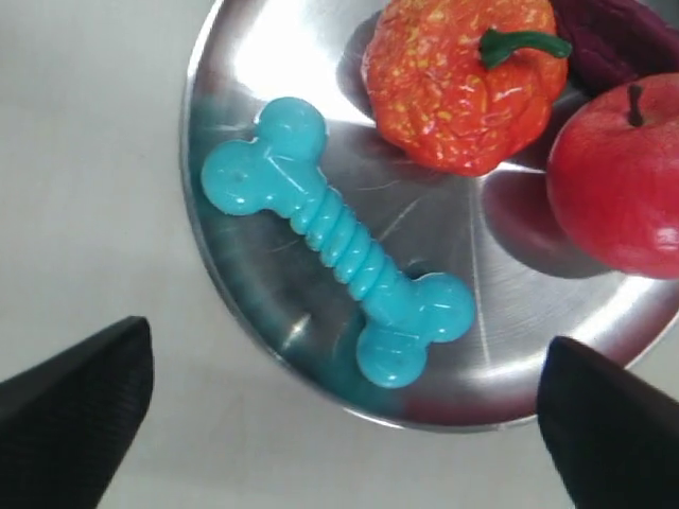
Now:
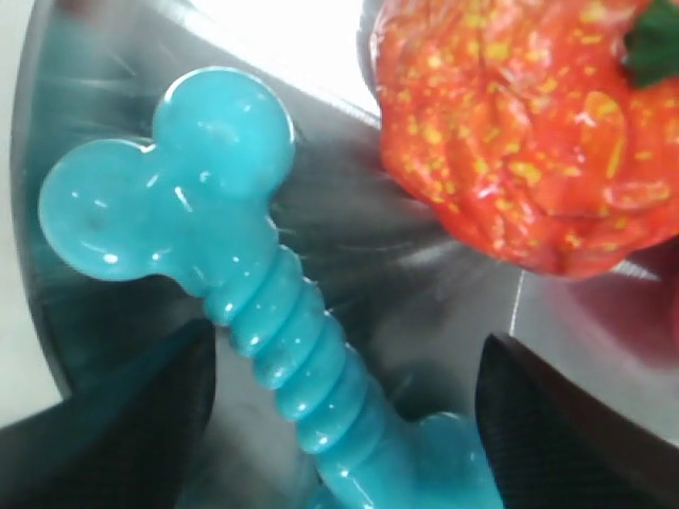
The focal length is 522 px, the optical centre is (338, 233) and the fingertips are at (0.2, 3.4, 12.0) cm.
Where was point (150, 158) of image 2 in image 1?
[255, 145]
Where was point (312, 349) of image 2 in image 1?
[351, 238]
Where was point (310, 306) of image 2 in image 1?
[347, 214]
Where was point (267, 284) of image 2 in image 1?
[323, 205]
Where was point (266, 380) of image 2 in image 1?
[328, 259]
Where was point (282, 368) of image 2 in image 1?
[336, 250]
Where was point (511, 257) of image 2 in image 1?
[448, 163]
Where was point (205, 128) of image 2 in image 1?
[283, 126]
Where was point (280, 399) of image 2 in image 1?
[337, 269]
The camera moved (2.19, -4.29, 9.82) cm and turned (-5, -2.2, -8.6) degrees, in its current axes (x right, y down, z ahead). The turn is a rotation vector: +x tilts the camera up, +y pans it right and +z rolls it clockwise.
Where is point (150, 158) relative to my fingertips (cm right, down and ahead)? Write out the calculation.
Match in image 1: (255, 145)
Lens distortion: small
With the camera's turn undone = (255, 145) rotated by (5, 2.2, 8.6) degrees = (292, 88)
Disparity in x = 292 − 150 = 142 px
Pixels from centre = 292 − 338 = -46 px
Depth = (focal length × move right − pixels from centre × move ahead) / disparity = (522 × 2.19 − (-46) × 9.82) / 142 = (1143.18 − (-451.72)) / 142 = 1594.9 / 142 = 11.2 cm
Right of the camera = (x − centre x) × depth / focal length = (150 − 338) × 11.2 / 522 = -4.0 cm
Down from the camera = (y − centre y) × depth / focal length = (158 − 233) × 11.2 / 522 = -1.6 cm
Offset = (right, down, depth) − fingertips = (-4.0, -1.6, 11.2) − (0.2, 3.4, 12.0) = (-4.2, -5.0, -0.8) cm
If I closed now, would that point be between the fingertips? no
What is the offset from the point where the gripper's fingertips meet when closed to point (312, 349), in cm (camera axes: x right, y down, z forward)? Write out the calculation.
Match in image 1: (351, 238)
Lens distortion: small
With the camera's turn undone = (351, 238) rotated by (5, 2.2, 8.6) degrees = (374, 196)
Disparity in y = 196 − 349 = -153 px
Pixels from centre = 196 − 233 = -37 px
Depth = (focal length × move down − pixels from centre × move ahead) / disparity = (522 × (-4.29) − (-37) × 9.82) / (-153) = (-2239.38 − (-363.34)) / (-153) = -1876.04 / (-153) = 12.3 cm
Right of the camera = (x − centre x) × depth / focal length = (312 − 338) × 12.3 / 522 = -0.6 cm
Down from the camera = (y − centre y) × depth / focal length = (349 − 233) × 12.3 / 522 = 2.7 cm
Offset = (right, down, depth) − fingertips = (-0.6, 2.7, 12.3) − (0.2, 3.4, 12.0) = (-0.8, -0.7, 0.3) cm
If I closed now, would that point be between the fingertips? maybe
